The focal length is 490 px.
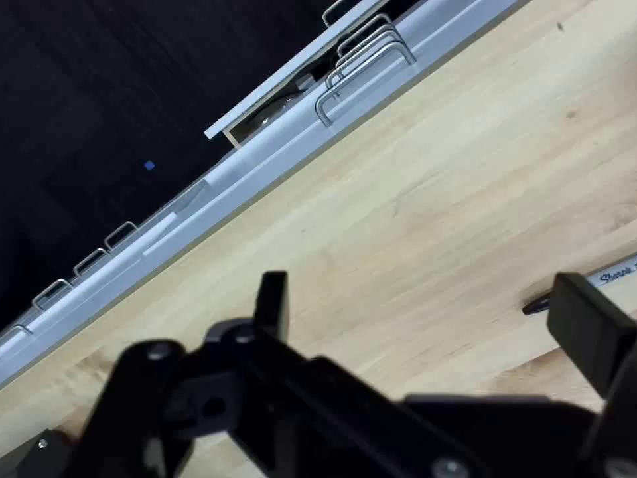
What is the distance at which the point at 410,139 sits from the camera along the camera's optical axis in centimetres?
38.1

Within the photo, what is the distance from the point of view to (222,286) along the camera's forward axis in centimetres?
46.0

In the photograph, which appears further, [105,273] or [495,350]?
[105,273]

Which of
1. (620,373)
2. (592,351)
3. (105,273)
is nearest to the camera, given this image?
(620,373)

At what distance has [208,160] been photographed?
4.474 feet

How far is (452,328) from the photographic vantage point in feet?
1.50

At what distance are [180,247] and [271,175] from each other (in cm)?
11.2

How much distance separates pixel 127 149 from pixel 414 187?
116.9cm

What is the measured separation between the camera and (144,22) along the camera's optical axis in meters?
1.22

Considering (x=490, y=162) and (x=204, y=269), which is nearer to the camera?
(x=490, y=162)

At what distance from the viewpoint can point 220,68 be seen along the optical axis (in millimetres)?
1255

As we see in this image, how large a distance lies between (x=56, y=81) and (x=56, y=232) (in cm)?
45.1

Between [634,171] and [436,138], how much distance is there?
157 mm

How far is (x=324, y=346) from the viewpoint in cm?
48.1

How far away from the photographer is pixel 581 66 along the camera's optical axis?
34.6 centimetres

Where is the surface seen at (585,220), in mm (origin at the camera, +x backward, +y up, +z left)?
(-397, 15, -220)

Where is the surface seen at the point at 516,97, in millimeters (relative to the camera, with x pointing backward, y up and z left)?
(-359, 105, -147)

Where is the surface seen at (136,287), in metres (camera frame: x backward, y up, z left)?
(-0.472, -0.046, 0.175)

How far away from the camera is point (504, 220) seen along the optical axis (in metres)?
0.40

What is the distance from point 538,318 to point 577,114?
0.19 m

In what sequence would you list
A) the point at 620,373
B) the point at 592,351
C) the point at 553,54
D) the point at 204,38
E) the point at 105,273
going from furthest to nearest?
the point at 204,38, the point at 105,273, the point at 553,54, the point at 592,351, the point at 620,373

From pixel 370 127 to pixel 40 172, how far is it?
1.35 meters

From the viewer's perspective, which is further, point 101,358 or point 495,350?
point 101,358
